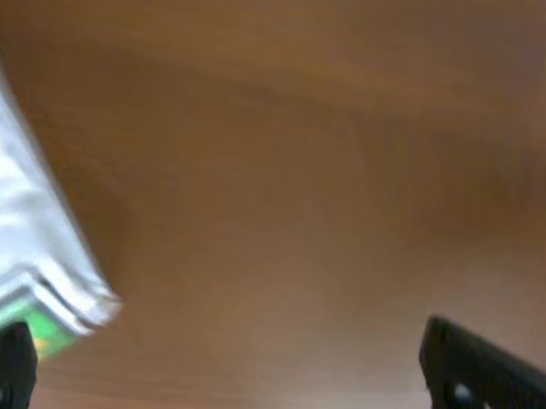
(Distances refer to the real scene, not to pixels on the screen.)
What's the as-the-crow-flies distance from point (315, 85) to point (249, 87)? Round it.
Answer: Approx. 0.06 m
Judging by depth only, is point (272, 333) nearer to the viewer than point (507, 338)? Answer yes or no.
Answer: Yes
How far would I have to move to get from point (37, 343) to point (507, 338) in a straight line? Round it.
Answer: Approx. 0.39 m
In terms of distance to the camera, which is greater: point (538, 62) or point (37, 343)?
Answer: Point (538, 62)
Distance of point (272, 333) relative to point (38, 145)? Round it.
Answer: Approx. 0.24 m
